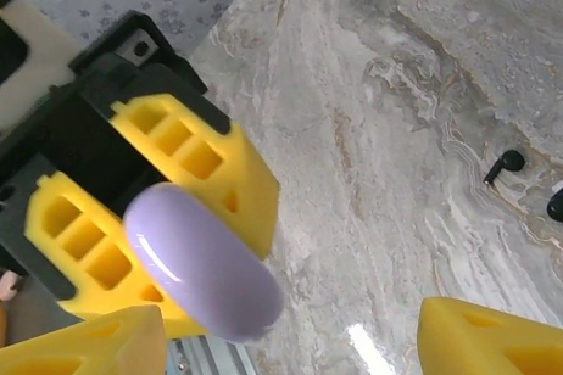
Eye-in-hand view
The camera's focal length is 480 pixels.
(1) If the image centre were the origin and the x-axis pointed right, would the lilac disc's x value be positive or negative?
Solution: negative
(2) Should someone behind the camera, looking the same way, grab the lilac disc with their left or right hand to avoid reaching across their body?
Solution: left
